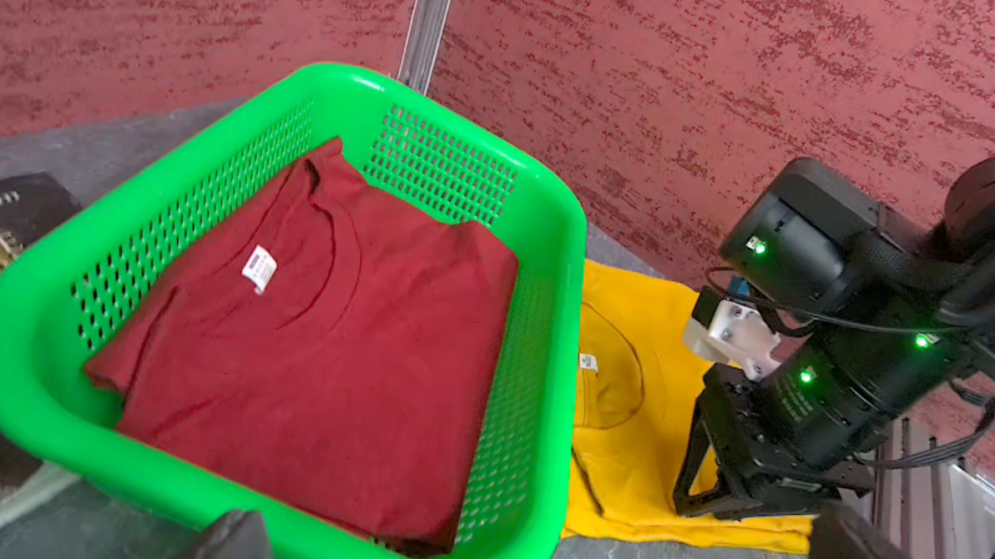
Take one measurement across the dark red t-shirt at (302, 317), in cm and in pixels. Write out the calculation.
Actual size ≈ 21.4 cm
Edge pixels: (173, 262), (486, 397)
Size in pixels = √((486 − 173)² + (397 − 262)²) = 341 px
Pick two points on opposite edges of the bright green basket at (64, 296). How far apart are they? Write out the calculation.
Actual size ≈ 27.0 cm
Edge pixels: (78, 214), (572, 422)
Size in pixels = √((572 − 78)² + (422 − 214)²) = 536 px
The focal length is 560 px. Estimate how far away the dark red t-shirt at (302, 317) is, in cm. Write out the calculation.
Distance from the camera = focal length × actual size / size in pixels = 560 × 21.4 / 341 = 35.1 cm
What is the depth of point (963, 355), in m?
0.27
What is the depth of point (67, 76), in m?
0.49
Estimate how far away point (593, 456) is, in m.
0.41
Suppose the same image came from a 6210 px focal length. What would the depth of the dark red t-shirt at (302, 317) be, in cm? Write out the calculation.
Distance from the camera = focal length × actual size / size in pixels = 6210 × 21.4 / 341 = 389.7 cm
